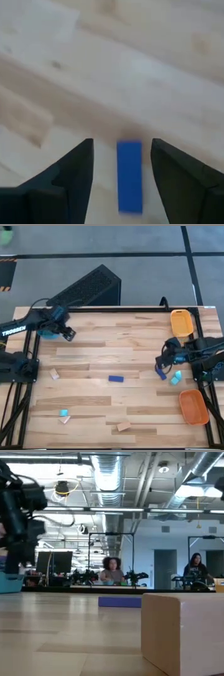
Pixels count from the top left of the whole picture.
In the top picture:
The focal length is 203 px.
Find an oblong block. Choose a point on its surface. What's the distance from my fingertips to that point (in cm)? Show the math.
Where the fingertips would meet: at (123, 148), depth ≈ 10.9 cm
Oblong block: at (129, 176), depth ≈ 20.8 cm
Ahead = object depth − fingertip depth = 20.8 − 10.9 = 9.9 cm
Right of the fingertips ≈ 1.6 cm
Down from the fingertips ≈ 4.5 cm
Distance = √(ahead² + right² + down²) = √(9.9² + 1.6² + 4.5²) = 11.0 cm
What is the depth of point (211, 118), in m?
0.201
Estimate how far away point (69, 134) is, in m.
0.240
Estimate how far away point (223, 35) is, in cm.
20.2
